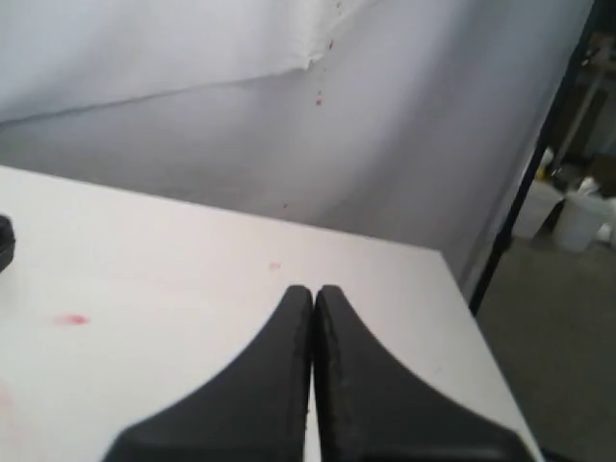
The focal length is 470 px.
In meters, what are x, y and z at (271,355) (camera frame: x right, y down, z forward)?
(-0.006, 0.025, 0.081)

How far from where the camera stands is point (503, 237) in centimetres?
103.1

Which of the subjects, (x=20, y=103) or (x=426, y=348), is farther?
(x=20, y=103)

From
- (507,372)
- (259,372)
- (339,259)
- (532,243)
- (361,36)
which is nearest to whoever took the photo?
(259,372)

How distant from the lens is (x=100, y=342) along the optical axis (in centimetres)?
46.3

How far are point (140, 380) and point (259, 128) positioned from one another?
2.070 feet

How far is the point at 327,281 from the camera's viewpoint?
2.103 feet

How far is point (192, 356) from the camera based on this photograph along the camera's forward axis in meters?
0.47

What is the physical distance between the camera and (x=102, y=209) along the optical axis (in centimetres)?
66.9

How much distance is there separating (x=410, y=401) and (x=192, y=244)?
602mm

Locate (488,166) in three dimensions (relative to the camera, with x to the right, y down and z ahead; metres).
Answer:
(0.391, -0.099, 1.030)

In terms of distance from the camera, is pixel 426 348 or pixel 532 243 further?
pixel 532 243

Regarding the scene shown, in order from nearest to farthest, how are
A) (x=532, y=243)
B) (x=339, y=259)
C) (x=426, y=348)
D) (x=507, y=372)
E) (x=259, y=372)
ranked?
1. (x=259, y=372)
2. (x=426, y=348)
3. (x=339, y=259)
4. (x=507, y=372)
5. (x=532, y=243)

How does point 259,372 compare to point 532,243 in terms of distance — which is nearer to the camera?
point 259,372

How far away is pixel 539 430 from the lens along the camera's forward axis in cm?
141.2

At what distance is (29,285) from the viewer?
506 mm

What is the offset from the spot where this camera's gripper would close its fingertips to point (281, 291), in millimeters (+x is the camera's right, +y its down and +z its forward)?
(-34, 67, 481)

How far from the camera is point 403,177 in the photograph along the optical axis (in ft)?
3.41

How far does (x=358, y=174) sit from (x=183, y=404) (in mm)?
983

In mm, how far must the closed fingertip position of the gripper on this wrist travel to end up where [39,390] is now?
381

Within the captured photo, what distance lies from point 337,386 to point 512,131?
3.386 feet

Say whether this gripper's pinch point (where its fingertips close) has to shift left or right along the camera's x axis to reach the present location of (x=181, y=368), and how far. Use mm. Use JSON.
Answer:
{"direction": "left", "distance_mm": 123}

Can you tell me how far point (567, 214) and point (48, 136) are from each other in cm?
258.1

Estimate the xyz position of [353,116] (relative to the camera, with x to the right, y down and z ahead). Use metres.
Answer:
(0.095, -0.194, 0.972)

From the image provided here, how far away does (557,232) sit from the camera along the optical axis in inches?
106.23

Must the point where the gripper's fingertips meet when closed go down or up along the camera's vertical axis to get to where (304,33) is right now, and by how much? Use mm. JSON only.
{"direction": "up", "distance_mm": 358}

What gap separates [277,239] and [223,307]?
182 millimetres
